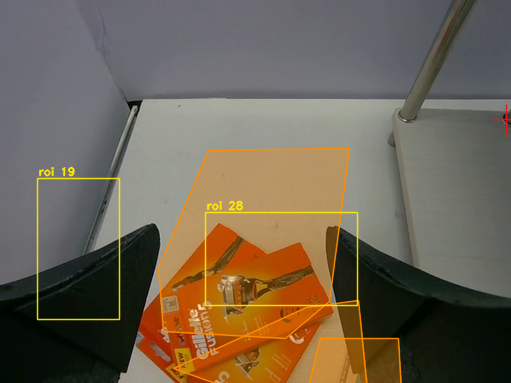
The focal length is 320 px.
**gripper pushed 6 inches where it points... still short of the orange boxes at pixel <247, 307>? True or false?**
false

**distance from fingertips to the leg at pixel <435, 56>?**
The gap between the jaw tips and the leg at pixel <435, 56> is about 15.8 inches.

